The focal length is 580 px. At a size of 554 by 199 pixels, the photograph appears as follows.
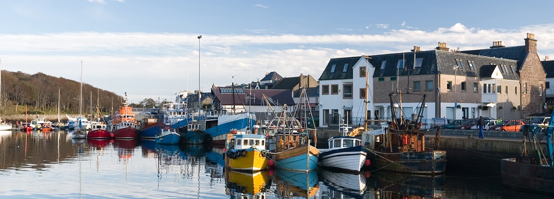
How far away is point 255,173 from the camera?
33.0 m

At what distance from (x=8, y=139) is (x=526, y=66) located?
190 feet

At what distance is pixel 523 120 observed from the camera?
50.5 m

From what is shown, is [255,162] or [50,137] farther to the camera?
[50,137]

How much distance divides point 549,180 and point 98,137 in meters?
58.0

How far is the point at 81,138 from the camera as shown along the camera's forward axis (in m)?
72.2

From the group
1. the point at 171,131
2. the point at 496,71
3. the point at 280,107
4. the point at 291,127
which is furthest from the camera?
the point at 280,107

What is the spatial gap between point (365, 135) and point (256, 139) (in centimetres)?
689

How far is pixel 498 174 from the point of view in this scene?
3031cm

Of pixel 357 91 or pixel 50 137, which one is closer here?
pixel 357 91

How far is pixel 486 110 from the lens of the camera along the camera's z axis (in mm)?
54812

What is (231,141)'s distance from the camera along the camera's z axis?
36062mm

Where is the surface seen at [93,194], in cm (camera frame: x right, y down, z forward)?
(-781, 402, 2467)

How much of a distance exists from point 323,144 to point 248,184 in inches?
816

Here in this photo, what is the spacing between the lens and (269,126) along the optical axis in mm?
41219

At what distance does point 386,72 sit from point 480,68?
9069mm

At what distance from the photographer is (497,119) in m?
54.4

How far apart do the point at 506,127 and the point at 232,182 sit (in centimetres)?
2226

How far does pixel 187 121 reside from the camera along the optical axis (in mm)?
69438

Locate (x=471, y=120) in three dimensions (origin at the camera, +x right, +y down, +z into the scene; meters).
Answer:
(15.61, 1.65, 46.53)

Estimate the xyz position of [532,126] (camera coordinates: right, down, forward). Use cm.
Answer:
(1133, 118, 2572)

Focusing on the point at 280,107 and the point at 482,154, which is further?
the point at 280,107

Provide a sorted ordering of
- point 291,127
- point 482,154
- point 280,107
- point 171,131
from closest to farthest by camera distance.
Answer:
point 482,154
point 291,127
point 171,131
point 280,107
